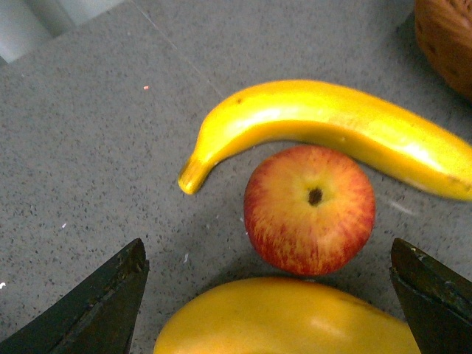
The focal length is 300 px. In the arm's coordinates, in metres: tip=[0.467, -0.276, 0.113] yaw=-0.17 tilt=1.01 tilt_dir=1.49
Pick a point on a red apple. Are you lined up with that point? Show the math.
Red apple: pixel (309, 209)
Going straight down, the gripper lands at: (265, 275)
Error right in the picture ≈ 0.022 m
Error up in the picture ≈ 0.024 m
Picture right, in the arm's axes = (cos(yaw), sin(yaw)) = (cos(-0.17), sin(-0.17)) = (0.986, -0.169)
Picture up, in the arm's axes = (-sin(yaw), cos(yaw)) = (0.169, 0.986)
Move = error right × picture right + error up × picture up = 0.022 × (0.986, -0.169) + 0.024 × (0.169, 0.986) = (0.026, 0.020) m
New position = tip + move = (0.467, -0.276) + (0.026, 0.020) = (0.493, -0.256) m
Distance to move = √(0.026² + 0.020²) = 0.033 m
Lined up (within 0.02 m)? 0.033 ≥ 0.02, so no
